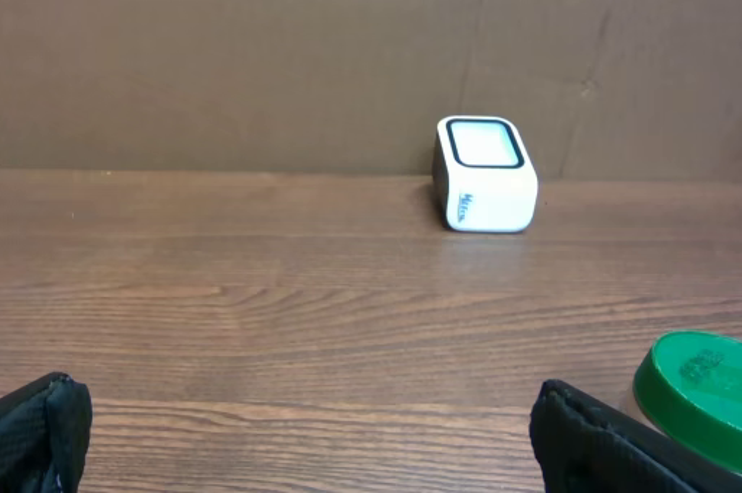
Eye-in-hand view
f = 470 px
(1) To look directly at the ridged green plastic lid, should a person sharing the camera's viewpoint turn left or right?
Solution: right
(2) Towing the white barcode scanner and the ridged green plastic lid away from the lens together, is the white barcode scanner the trailing one?
Solution: no
(3) Which way should the gripper drift, left or right, to bump into the white barcode scanner?
Solution: right
